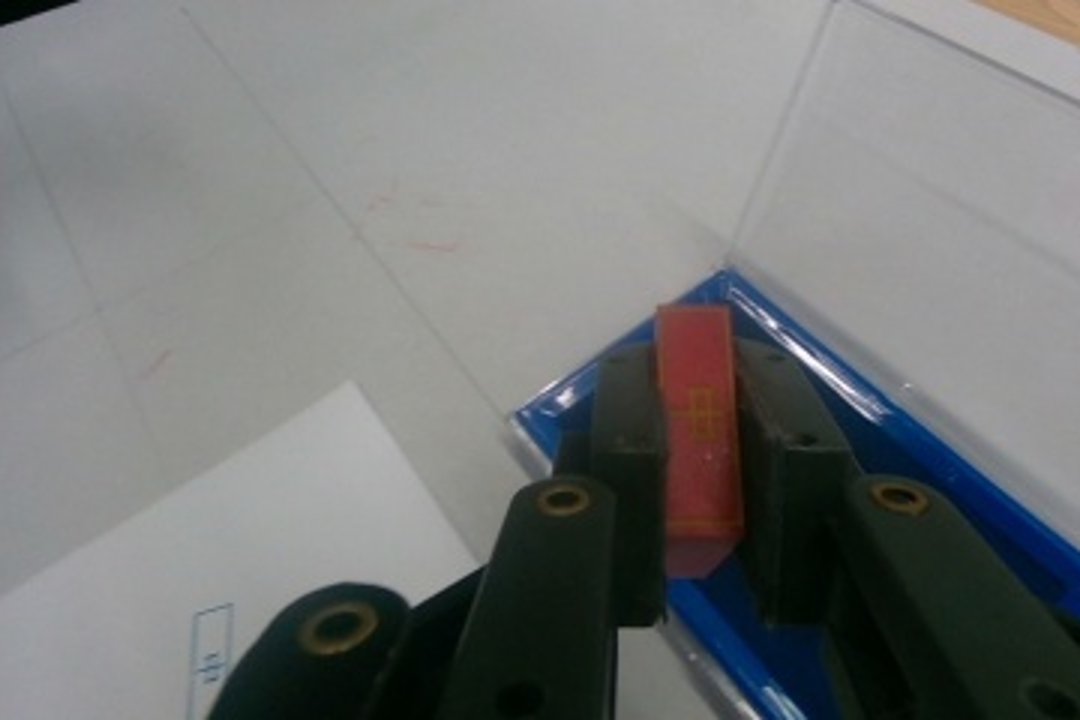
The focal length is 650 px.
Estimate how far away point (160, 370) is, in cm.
22.2
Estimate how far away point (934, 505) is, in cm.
6.9
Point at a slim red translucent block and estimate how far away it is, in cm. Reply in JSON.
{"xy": [691, 325], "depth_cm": 9.9}
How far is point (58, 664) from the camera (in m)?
0.170
